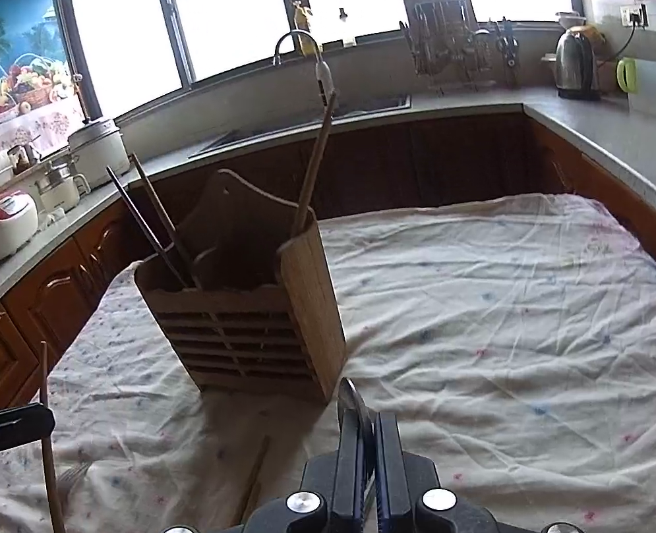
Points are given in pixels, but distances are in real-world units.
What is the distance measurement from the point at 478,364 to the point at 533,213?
0.940 ft

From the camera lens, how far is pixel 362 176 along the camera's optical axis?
1.300m

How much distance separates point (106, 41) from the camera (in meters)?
1.852

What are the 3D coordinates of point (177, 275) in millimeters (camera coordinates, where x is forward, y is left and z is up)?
(343, 133, -6)

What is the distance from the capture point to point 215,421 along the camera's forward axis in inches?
12.90

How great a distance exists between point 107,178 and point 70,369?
1488 millimetres

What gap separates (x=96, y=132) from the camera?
1.589 metres

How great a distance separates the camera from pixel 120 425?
0.352m

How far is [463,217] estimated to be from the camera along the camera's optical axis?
0.532m

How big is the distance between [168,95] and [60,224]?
107.4cm

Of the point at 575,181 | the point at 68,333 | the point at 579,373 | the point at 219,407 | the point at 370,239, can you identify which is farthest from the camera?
the point at 68,333

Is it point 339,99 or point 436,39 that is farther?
point 339,99

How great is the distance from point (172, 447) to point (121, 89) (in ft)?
7.703

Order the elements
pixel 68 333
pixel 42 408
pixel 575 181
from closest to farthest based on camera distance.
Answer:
pixel 42 408
pixel 575 181
pixel 68 333

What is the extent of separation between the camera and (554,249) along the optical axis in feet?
1.417

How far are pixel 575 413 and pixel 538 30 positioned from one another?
1.695 meters

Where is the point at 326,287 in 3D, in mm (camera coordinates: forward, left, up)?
(326, 2, -17)

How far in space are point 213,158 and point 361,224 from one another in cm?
94.4

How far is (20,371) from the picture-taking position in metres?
0.884

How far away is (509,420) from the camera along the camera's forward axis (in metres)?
0.257

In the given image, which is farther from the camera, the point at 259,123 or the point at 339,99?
the point at 259,123

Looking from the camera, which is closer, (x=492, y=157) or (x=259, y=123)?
(x=492, y=157)

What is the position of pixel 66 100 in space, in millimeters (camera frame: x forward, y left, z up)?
(1848, 1515, 1000)
